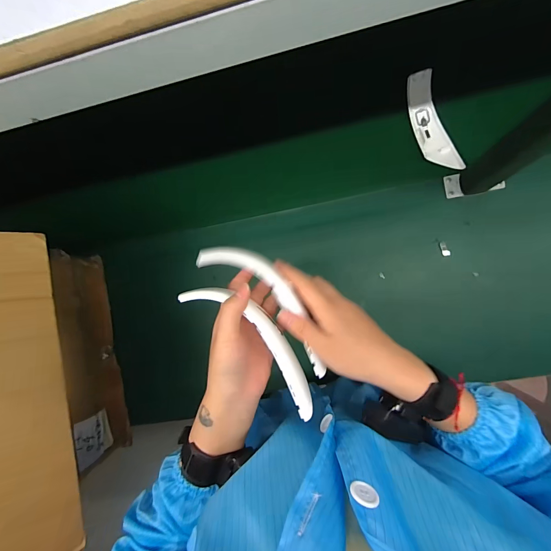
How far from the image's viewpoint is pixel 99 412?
0.616m

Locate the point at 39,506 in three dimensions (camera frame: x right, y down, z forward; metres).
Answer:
(-0.267, 0.262, 0.351)

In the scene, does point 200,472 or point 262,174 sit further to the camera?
point 262,174

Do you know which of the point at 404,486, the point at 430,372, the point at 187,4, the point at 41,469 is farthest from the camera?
the point at 41,469

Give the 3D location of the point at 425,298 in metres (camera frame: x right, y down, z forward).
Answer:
(0.302, 0.047, 0.607)

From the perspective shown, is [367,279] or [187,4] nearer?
[187,4]

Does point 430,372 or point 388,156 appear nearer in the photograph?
point 430,372

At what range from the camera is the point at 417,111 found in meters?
0.586

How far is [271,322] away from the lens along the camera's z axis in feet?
1.053

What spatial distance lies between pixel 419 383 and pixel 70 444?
40.8 cm

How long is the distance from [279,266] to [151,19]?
21.3 cm

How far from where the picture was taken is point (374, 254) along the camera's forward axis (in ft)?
2.095

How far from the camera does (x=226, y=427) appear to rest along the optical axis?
0.998 ft

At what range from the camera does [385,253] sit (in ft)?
2.070

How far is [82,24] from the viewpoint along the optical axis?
0.179 metres

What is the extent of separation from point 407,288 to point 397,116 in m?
0.330

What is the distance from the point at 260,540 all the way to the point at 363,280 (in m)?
0.515

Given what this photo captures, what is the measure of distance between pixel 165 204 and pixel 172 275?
0.581 feet

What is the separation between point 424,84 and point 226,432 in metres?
0.646

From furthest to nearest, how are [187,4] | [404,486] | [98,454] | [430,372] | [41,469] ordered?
[98,454] → [41,469] → [430,372] → [404,486] → [187,4]

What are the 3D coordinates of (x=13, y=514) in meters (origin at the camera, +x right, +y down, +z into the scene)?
(-0.287, 0.262, 0.340)

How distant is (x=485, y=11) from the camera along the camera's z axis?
17.83 inches

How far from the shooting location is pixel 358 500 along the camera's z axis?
194 mm
